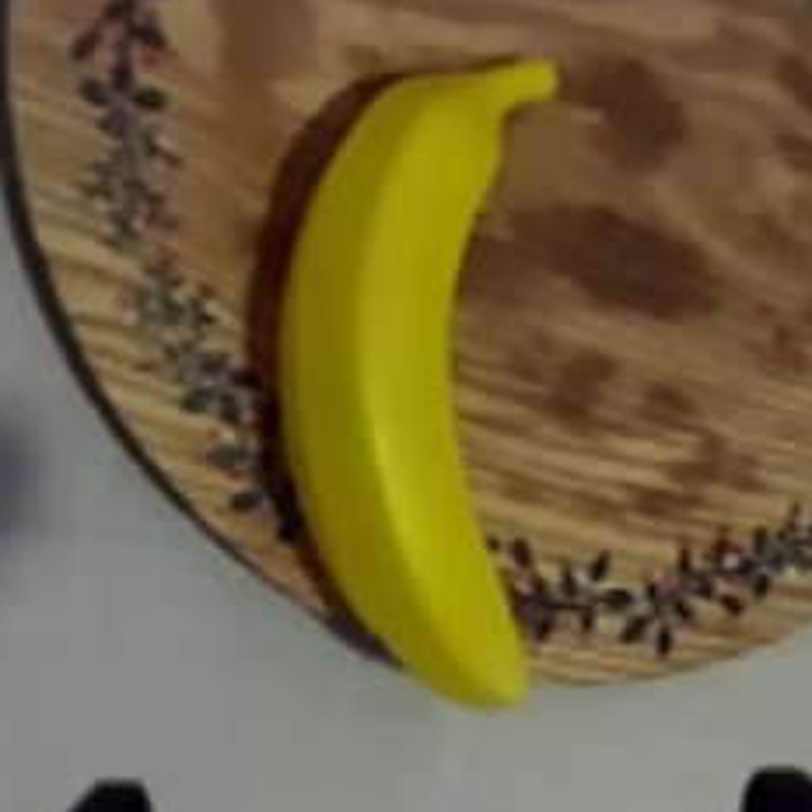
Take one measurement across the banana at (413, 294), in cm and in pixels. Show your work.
Physical span ≈ 13.7 cm
Edges: (397, 659), (424, 75)
Apparent span = √((424 − 397)² + (659 − 75)²) = 585 px
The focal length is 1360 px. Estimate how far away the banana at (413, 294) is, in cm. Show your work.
Distance from the camera = focal length × physical span / apparent span = 1360 × 13.7 / 585 = 31.8 cm
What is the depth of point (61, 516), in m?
0.308
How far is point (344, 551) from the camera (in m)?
0.302
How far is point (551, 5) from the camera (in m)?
0.336
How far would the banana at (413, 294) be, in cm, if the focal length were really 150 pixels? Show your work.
Distance from the camera = focal length × physical span / apparent span = 150 × 13.7 / 585 = 3.5 cm
